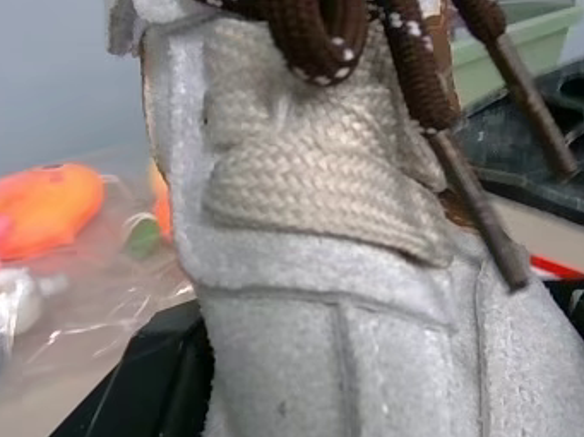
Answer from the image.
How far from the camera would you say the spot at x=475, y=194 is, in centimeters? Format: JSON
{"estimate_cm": 7.1}
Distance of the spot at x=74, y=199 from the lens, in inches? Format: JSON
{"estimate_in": 20.7}
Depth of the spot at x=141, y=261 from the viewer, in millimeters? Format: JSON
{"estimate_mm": 472}
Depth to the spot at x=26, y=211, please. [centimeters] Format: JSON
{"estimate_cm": 50.1}
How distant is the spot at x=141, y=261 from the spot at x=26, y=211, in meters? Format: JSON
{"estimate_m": 0.097}
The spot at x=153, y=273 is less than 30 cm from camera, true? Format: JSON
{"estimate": false}
